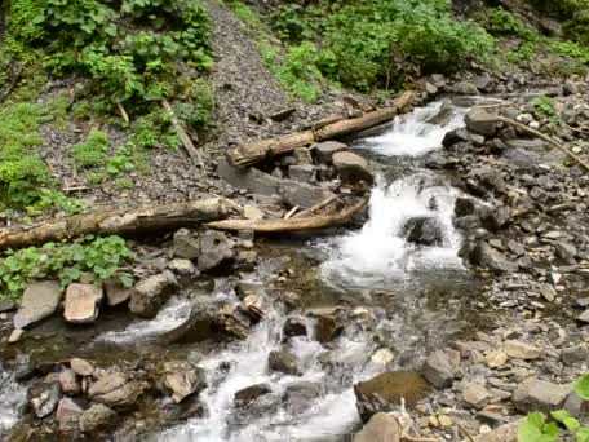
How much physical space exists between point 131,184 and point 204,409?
11.9 feet

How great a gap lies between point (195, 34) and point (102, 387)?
267 inches

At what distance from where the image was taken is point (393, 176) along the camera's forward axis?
9117 mm

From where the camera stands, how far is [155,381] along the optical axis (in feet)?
17.6

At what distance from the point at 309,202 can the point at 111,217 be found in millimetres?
2557

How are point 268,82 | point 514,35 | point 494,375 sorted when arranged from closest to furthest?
point 494,375, point 268,82, point 514,35

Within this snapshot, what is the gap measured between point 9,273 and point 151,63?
3.91 metres

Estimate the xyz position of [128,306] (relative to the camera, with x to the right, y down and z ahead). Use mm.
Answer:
(-1755, 909, 6336)

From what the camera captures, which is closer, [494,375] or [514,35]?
[494,375]

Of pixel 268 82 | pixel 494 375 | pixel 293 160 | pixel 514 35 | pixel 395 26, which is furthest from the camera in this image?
pixel 514 35

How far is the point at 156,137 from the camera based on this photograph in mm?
8483

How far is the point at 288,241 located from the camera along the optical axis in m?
7.69

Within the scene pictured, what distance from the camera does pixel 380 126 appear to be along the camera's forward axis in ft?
35.8

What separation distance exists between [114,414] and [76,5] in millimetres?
6629

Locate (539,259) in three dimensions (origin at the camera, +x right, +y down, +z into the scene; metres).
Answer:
(2.97, 0.46, 7.21)

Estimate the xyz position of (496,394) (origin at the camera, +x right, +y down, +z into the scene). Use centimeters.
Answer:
(165, 142, 486)

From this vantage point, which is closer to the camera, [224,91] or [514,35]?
[224,91]

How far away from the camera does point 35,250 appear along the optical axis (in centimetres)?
659

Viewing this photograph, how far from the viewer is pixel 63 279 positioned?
6296 mm

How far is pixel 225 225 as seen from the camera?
24.4ft

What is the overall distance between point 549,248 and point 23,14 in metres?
8.37

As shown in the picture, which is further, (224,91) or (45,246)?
(224,91)

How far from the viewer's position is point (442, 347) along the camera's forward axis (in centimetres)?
575
